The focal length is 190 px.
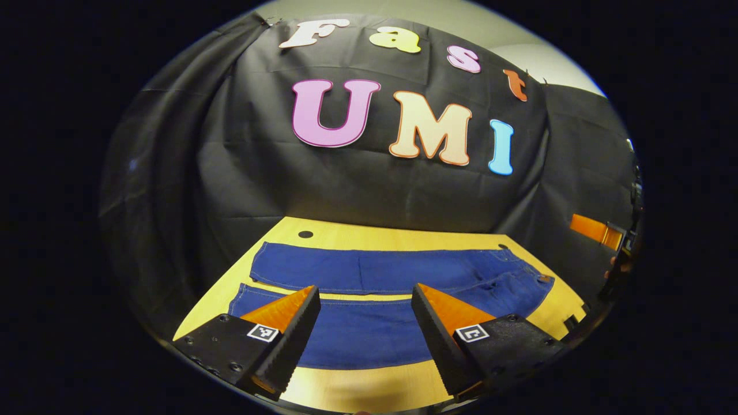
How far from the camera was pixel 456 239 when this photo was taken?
2.148 feet

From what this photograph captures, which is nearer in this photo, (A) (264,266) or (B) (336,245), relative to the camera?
(A) (264,266)

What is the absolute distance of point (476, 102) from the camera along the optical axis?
495 mm

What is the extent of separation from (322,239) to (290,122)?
45.3 cm

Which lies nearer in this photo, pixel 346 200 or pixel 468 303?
pixel 468 303

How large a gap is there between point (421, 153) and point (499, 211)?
0.469m

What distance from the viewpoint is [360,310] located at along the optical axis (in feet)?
0.960

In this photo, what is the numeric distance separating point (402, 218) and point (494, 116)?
617 mm

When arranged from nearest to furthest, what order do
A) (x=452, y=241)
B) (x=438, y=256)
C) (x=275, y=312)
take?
1. (x=275, y=312)
2. (x=438, y=256)
3. (x=452, y=241)

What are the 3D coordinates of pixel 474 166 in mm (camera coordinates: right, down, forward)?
(402, -191, 596)

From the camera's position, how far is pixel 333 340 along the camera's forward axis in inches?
8.48

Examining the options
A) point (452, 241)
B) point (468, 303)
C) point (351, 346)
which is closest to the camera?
point (351, 346)

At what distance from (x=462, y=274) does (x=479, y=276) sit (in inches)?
1.96

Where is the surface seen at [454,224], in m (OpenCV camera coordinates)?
(0.353, 0.063, 0.695)

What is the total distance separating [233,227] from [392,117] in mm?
760

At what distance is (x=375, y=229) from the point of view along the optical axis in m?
0.689

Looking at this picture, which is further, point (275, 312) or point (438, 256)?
point (438, 256)

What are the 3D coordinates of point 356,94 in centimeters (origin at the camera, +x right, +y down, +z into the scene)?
(-3.9, -41.7, 47.2)

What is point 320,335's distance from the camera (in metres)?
0.224

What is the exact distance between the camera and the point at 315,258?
1.482 ft

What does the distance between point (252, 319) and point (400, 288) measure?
341mm

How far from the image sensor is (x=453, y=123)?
0.528 m

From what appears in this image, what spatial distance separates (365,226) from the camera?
2.287 ft
